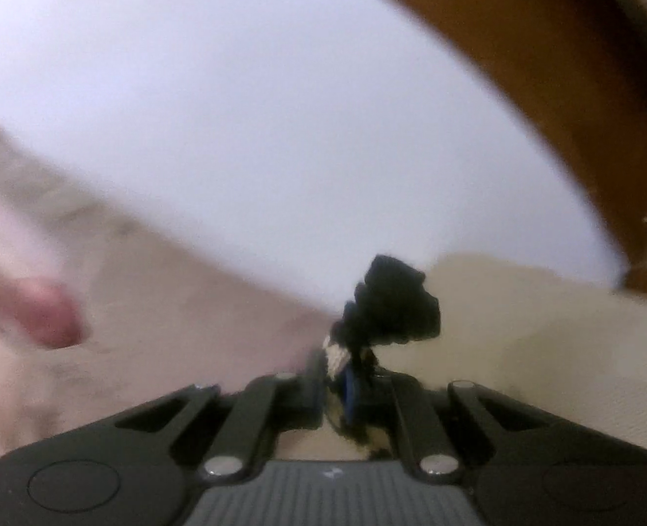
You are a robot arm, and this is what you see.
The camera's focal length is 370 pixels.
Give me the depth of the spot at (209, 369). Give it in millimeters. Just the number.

407

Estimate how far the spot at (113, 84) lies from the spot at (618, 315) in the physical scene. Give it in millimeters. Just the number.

547

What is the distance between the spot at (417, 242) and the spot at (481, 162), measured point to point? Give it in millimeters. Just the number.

147

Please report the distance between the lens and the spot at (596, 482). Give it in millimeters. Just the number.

40

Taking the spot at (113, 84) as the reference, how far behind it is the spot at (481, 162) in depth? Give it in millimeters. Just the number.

88

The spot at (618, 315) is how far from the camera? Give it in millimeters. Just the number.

167

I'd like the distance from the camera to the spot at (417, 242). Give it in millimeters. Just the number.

449

